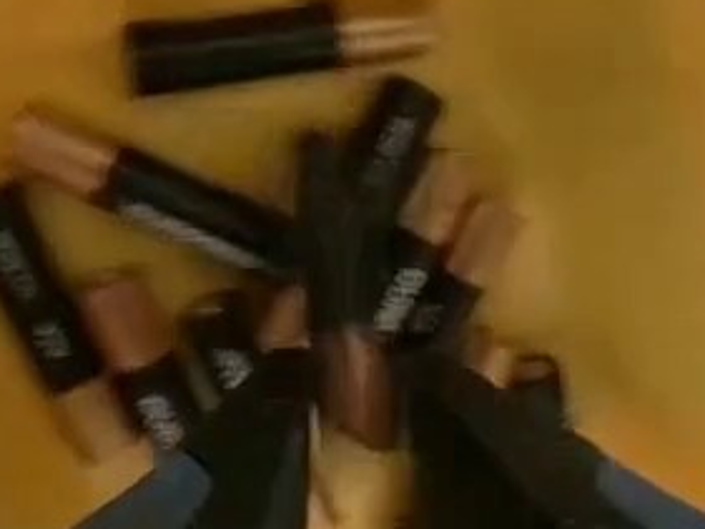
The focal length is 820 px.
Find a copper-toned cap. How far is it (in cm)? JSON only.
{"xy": [66, 154], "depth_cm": 10.8}
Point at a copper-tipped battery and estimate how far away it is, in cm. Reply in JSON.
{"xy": [357, 28], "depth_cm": 11.2}
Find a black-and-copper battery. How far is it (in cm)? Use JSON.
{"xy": [129, 322], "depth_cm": 11.4}
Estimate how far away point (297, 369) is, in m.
0.096
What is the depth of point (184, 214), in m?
0.111
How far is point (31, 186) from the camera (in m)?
0.113
